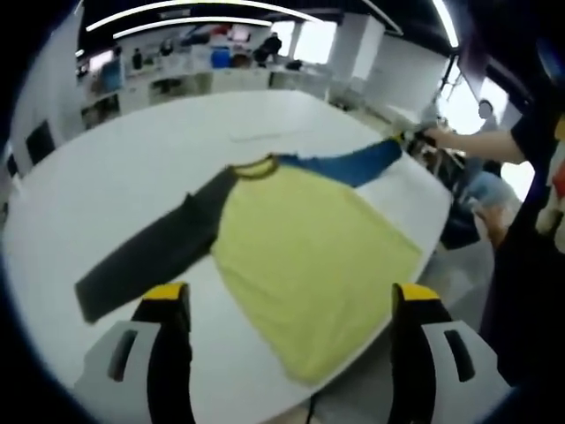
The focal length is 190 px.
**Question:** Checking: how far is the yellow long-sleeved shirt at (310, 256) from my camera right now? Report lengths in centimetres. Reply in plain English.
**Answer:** In camera coordinates, the yellow long-sleeved shirt at (310, 256) has a depth of 30.5 centimeters.

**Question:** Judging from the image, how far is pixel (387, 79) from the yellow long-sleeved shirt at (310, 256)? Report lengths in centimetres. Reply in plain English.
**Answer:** The 3D distance between pixel (387, 79) and the yellow long-sleeved shirt at (310, 256) comes to 523.6 centimeters.

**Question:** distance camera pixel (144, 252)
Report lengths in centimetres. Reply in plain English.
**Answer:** Along the camera's viewing axis, pixel (144, 252) is 23.8 centimeters out.

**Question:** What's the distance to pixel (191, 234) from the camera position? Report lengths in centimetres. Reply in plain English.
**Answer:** The z-distance from the camera to pixel (191, 234) is 28.3 centimeters.

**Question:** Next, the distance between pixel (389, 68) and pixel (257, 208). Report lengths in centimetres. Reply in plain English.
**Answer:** Pixel (389, 68) and pixel (257, 208) sit about 526.5 centimeters from each other.

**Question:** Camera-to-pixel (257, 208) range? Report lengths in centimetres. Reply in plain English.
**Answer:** Pixel (257, 208) has a depth from the camera of 35.3 centimeters.

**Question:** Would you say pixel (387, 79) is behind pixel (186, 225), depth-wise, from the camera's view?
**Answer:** Yep.

